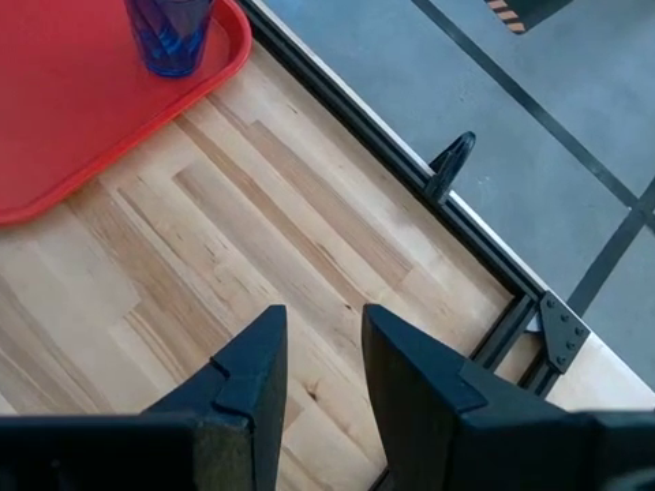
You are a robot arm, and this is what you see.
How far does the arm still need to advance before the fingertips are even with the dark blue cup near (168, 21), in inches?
12.9 in
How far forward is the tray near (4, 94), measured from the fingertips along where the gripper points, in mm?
347 mm
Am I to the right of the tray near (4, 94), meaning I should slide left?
Yes
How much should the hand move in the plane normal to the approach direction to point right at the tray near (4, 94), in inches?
11.1 in to the left and 1.8 in up
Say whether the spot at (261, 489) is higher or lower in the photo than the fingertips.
Lower
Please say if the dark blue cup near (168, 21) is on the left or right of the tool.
Left
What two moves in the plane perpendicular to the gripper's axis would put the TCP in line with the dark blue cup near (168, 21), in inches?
4.5 in to the left and 4.1 in up
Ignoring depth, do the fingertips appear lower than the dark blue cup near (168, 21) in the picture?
Yes
